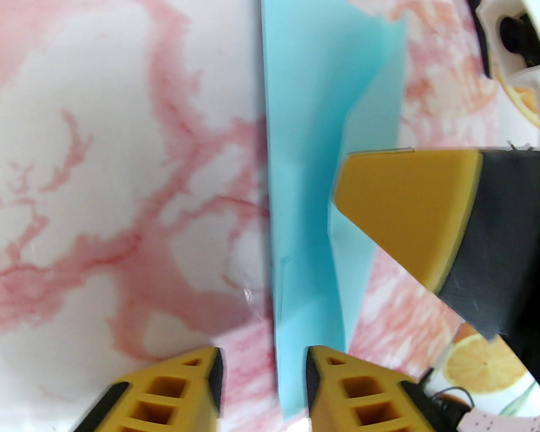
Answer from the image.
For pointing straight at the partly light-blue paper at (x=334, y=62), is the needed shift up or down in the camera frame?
up

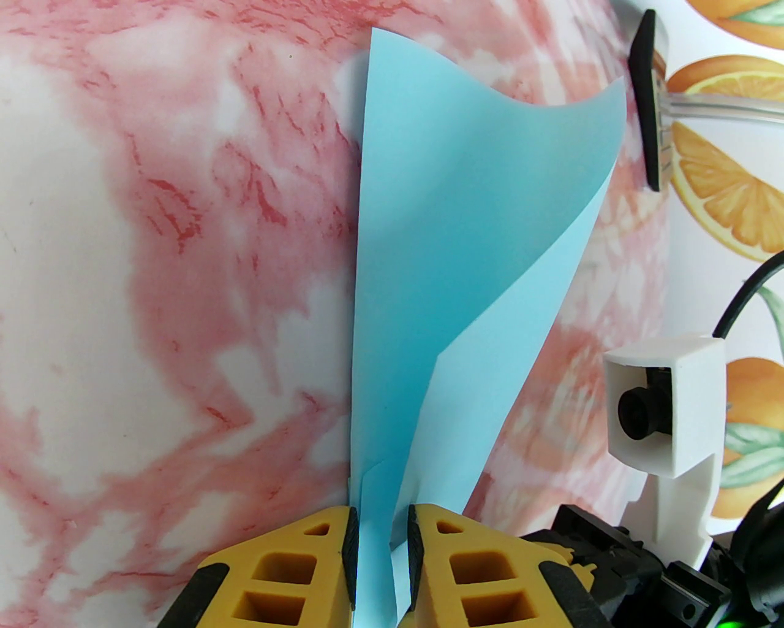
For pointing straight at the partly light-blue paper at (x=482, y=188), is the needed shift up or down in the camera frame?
up

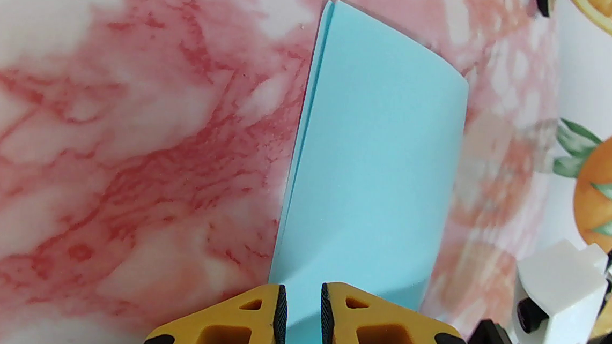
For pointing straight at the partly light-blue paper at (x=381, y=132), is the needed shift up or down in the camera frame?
up

